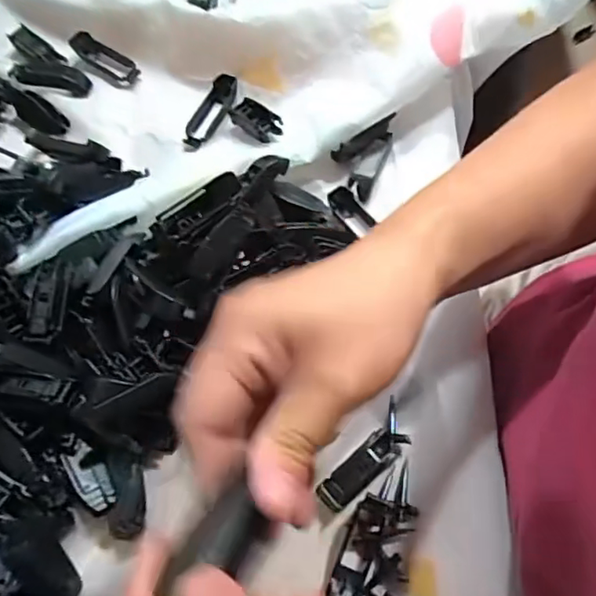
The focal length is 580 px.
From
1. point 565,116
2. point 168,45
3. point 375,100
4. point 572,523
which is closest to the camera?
point 572,523

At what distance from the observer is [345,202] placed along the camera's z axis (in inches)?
14.55

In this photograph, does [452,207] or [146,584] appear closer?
[146,584]

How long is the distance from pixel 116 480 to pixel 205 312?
0.100 meters

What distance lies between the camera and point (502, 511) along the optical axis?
0.297m

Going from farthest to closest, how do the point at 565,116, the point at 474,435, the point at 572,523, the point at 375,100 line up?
the point at 375,100 → the point at 474,435 → the point at 565,116 → the point at 572,523

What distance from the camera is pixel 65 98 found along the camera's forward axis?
410 millimetres

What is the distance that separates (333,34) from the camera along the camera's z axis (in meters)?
0.375

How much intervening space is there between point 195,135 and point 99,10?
0.124 m

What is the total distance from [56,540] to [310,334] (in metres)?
0.197

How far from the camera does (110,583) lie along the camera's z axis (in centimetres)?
29.7

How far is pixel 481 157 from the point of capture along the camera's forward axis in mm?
265

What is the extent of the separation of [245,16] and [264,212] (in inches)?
5.47

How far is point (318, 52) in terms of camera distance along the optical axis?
15.03 inches

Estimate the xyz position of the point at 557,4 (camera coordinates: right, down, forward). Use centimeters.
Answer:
(17.2, -19.5, 38.4)

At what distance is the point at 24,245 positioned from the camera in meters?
0.355

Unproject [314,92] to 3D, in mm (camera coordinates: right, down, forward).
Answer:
(11, -137, 388)

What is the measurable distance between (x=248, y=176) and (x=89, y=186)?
10.3 cm

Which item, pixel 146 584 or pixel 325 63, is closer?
pixel 146 584

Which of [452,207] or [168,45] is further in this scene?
[168,45]

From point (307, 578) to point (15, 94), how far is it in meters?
0.368

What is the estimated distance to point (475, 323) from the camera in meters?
0.330

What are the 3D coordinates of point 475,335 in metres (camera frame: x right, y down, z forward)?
(0.101, 0.021, 0.329)
